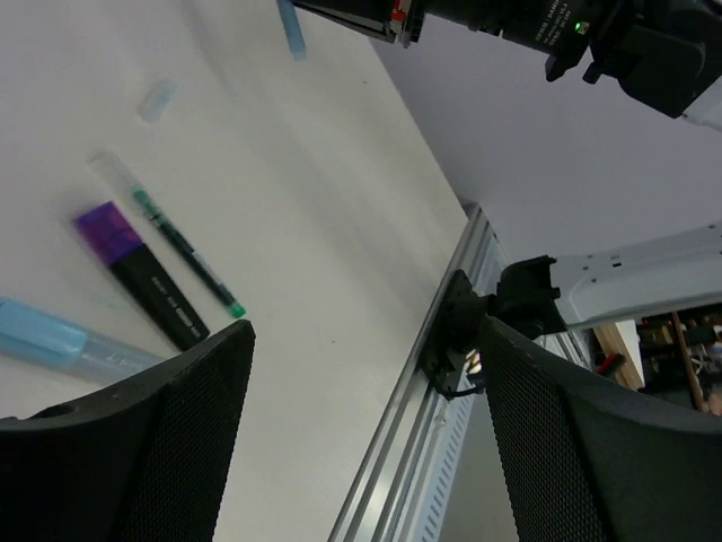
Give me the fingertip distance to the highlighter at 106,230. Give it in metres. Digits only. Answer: 0.196
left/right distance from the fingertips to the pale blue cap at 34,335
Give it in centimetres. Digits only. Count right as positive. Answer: -16.3
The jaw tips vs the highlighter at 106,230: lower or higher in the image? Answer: lower
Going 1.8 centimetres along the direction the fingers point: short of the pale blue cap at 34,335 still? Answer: yes
